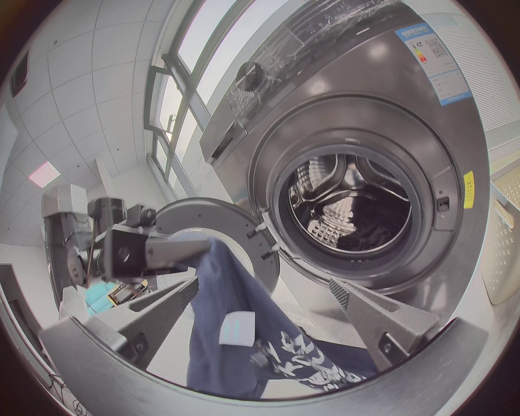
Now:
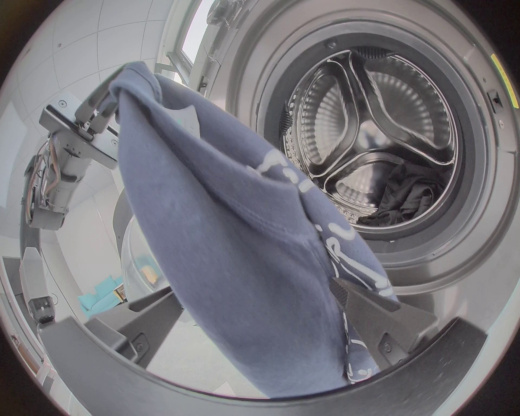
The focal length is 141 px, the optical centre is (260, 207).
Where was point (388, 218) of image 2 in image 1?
[359, 243]
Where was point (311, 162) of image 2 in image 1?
[305, 189]
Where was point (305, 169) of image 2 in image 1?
[299, 197]
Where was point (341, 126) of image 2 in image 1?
[331, 167]
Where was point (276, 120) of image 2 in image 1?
[288, 182]
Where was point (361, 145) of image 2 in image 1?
[345, 182]
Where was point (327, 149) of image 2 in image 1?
[318, 180]
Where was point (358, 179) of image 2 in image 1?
[340, 206]
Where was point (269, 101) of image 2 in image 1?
[287, 176]
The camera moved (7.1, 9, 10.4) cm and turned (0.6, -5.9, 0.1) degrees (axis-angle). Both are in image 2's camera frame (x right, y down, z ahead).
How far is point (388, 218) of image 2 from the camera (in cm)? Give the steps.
Same point in image 1: (359, 243)
Lens distortion: too large to triangulate
Depth ≈ 22.3 cm
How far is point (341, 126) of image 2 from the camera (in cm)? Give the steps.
Same point in image 1: (331, 167)
Lens distortion: too large to triangulate
Depth ≈ 33.7 cm
